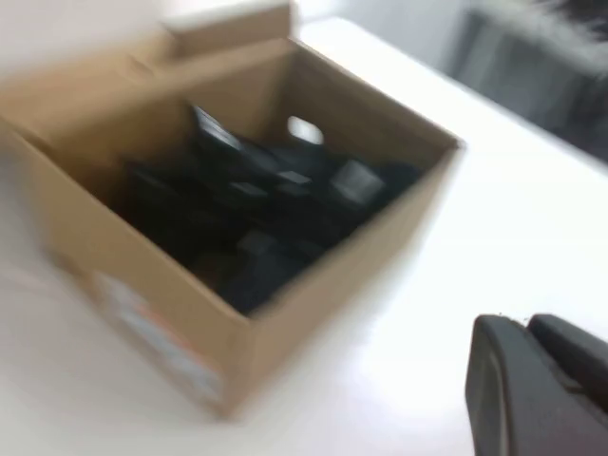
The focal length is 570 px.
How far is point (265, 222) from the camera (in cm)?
54.4
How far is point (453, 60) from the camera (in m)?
1.482
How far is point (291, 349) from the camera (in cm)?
45.1
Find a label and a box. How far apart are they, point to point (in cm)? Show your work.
Label: at (127, 306), depth ≈ 42.6 cm
Box: at (220, 353), depth ≈ 37.0 cm
Offset across the image ≈ 8.0 cm
Depth offset = 42.6 − 37.0 = 5.6 cm
Total distance = √(offset across the image² + depth offset²) = √(8.0² + 5.6²) = 9.8 cm
